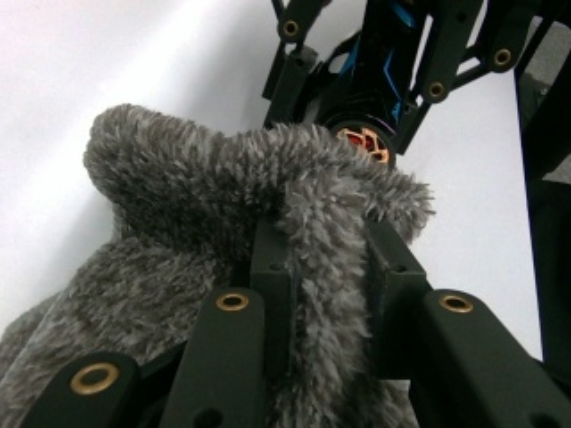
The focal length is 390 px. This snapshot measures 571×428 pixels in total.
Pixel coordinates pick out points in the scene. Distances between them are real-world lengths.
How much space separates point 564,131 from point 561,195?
166 millimetres

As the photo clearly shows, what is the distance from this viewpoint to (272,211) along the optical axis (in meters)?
0.10

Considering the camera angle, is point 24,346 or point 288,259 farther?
point 24,346

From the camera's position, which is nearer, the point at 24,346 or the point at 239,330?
the point at 239,330

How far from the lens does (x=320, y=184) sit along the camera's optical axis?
0.09m

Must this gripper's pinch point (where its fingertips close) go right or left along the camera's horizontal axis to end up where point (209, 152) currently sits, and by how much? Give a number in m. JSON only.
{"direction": "left", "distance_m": 0.029}

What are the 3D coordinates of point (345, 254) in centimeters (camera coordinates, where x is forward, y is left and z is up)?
(8.4, -1.3, -0.9)

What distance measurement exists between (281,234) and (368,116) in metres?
0.04

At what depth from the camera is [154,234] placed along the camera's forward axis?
125 mm

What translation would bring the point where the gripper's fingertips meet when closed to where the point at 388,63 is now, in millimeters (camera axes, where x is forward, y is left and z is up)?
(5, -22, 54)

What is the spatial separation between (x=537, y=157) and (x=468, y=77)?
0.42 m

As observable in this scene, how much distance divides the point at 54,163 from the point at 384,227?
5.72 inches

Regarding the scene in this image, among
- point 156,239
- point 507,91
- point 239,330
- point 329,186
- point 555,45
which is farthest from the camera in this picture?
point 555,45

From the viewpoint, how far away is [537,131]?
0.46m

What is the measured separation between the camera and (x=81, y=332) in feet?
0.32

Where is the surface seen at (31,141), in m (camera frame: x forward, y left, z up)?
(0.168, 0.111, 0.032)

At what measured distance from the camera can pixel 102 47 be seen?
0.658ft

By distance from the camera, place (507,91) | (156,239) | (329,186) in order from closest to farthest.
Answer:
1. (329,186)
2. (156,239)
3. (507,91)

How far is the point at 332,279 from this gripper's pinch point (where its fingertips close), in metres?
0.03

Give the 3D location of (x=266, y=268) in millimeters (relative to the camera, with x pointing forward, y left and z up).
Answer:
(78, 4, -11)

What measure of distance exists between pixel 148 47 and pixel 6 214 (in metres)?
0.11

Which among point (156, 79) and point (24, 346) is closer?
point (24, 346)

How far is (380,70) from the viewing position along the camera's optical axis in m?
0.12

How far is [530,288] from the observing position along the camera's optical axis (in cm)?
17.9

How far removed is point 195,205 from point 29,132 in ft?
0.38

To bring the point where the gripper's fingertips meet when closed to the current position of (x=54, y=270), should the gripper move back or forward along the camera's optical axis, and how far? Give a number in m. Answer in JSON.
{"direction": "forward", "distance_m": 0.032}

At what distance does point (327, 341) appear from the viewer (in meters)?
0.08
